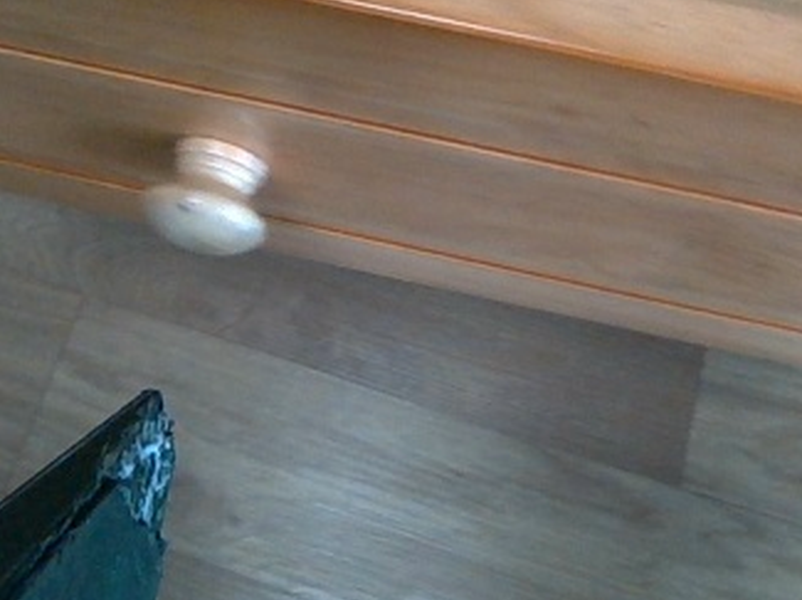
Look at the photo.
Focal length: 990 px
Tell me the gap between the fingertips and the round pale knob at pixel (213, 196). I need it in centimetres.
11.5 centimetres
